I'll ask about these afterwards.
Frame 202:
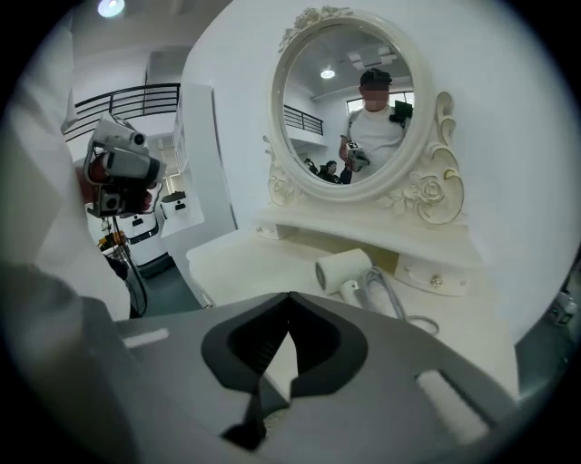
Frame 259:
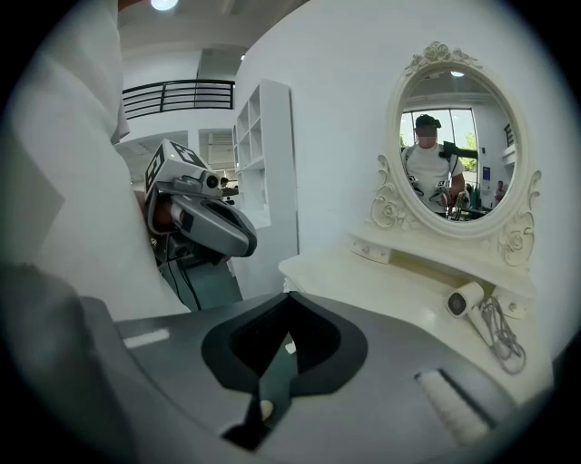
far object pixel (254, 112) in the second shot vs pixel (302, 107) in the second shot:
pixel (254, 112) in the second shot
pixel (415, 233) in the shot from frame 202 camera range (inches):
9.8
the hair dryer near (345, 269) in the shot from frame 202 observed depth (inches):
9.4
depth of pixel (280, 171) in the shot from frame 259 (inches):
40.6
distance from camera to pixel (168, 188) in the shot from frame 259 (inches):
4.9
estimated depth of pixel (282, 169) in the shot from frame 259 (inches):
40.7
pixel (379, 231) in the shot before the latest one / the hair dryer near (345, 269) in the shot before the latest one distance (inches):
5.5
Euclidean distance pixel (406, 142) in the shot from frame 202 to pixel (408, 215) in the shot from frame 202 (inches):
7.0
